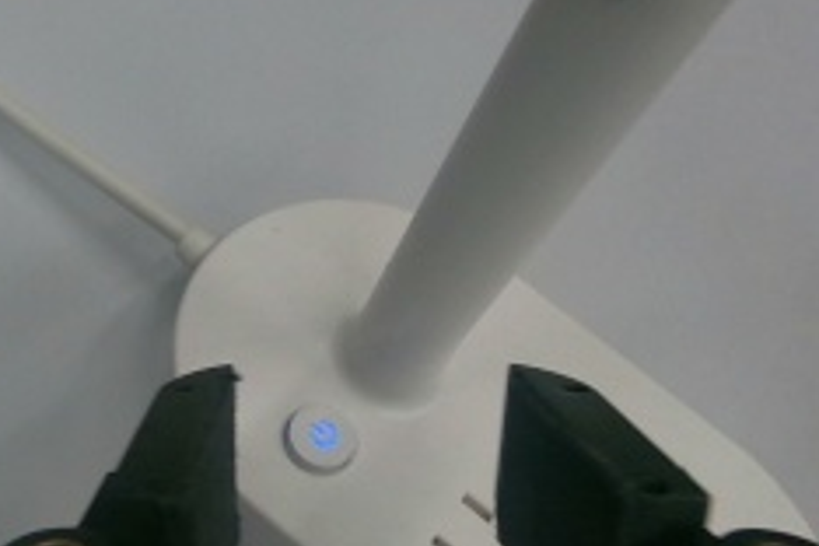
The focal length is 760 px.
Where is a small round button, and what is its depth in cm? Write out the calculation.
Position in the image: (320, 428)
Endpoints: (285, 439), (355, 439)
Size in the image = 355 − 285 = 70 px
Real size ≈ 1.6 cm
Distance = focal length × real size ÷ size in the image = 760 × 1.6 ÷ 70 = 17.4 cm
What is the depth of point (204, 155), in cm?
23.9
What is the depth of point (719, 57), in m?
0.337
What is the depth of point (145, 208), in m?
0.205
